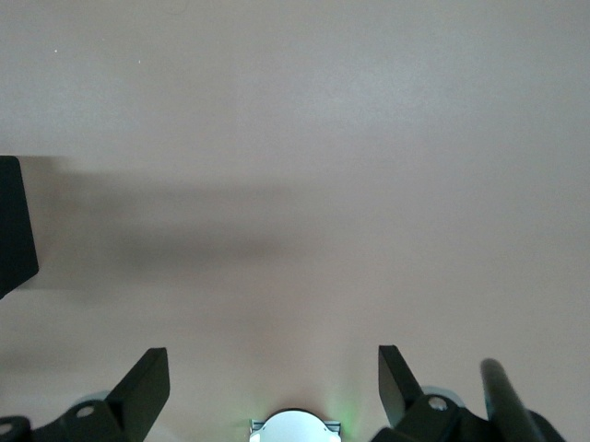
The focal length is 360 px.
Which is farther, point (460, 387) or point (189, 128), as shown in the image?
point (460, 387)

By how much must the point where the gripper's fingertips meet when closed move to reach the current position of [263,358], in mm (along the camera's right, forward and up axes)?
(-57, 543, -211)

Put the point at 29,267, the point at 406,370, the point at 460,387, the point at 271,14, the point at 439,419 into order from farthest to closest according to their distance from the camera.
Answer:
the point at 460,387
the point at 29,267
the point at 271,14
the point at 406,370
the point at 439,419

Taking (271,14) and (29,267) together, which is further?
(29,267)

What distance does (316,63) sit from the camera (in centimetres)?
57.2

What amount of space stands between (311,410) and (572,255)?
0.576 m

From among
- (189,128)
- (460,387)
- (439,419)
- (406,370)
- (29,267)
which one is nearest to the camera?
(439,419)

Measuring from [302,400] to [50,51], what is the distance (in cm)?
78.5

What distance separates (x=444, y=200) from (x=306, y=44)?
1.141ft

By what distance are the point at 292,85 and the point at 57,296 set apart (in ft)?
1.974

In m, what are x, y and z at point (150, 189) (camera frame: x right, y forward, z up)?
(-0.261, 0.633, 0.059)

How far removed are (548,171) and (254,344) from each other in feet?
2.014

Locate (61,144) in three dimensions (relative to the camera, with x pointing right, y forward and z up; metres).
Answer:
(-0.414, 0.620, 0.138)

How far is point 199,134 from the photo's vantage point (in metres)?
0.607

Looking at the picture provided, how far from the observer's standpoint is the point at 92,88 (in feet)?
1.953

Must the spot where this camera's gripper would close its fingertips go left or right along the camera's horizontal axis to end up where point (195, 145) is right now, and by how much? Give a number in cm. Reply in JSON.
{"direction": "left", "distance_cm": 16.3}

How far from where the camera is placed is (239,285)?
671 mm

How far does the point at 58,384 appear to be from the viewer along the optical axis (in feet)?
2.436

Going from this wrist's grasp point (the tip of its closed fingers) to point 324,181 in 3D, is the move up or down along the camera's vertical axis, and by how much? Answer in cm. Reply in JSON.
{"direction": "up", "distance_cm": 13.0}

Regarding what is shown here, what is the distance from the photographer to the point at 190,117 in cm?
60.0

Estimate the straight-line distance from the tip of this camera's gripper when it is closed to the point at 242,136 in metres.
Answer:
0.493

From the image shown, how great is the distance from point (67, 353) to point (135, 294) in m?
0.208

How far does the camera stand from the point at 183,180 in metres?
0.627

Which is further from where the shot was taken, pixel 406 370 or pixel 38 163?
pixel 38 163

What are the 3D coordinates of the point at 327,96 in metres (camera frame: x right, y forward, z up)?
(0.050, 0.584, 0.207)

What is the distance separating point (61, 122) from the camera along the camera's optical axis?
0.611m

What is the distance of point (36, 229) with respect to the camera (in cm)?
66.0
